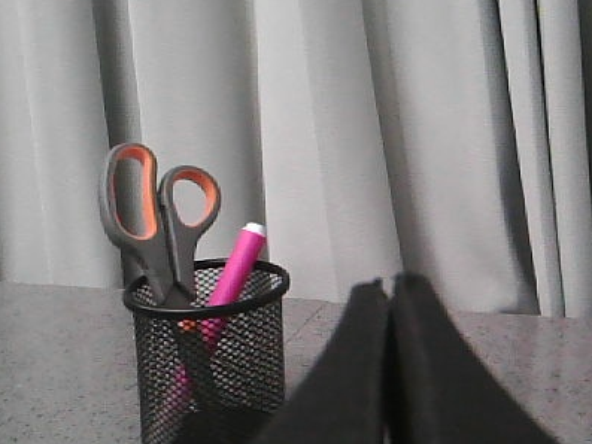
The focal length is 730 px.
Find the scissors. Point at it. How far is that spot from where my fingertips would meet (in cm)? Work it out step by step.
Where the fingertips would meet: at (397, 333), depth ≈ 11.7 cm
Scissors: at (164, 251), depth ≈ 42.8 cm
Forward = object depth - fingertip depth = 42.8 - 11.7 = 31.1 cm
Right of the fingertips ≈ -13.4 cm
Down from the fingertips ≈ 3.6 cm
Distance = sqrt(forward^2 + right^2 + down^2) = sqrt(31.1^2 + (-13.4)^2 + 3.6^2) = 34.1 cm
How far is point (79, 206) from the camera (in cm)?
71.9
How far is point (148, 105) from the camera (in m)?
0.68
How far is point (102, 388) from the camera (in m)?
0.51
